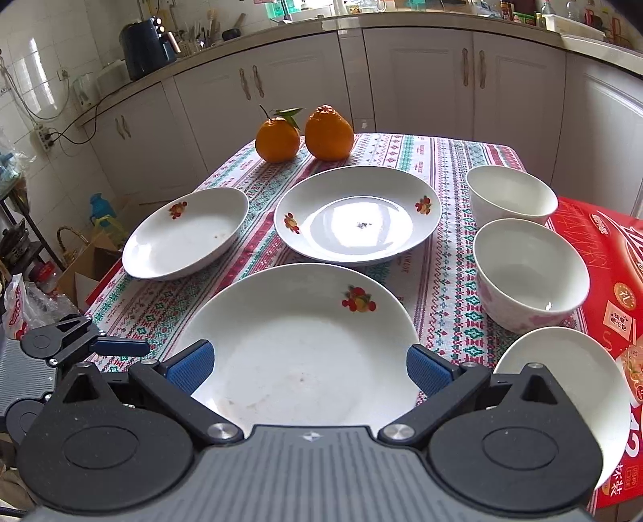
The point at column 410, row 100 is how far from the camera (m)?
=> 0.918 m
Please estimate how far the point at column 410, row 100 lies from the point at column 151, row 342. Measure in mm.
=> 1095 mm
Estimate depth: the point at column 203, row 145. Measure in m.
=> 1.284 m
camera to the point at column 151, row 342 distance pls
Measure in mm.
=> 271 mm
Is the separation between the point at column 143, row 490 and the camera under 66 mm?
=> yes
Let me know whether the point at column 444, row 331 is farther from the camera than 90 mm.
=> yes
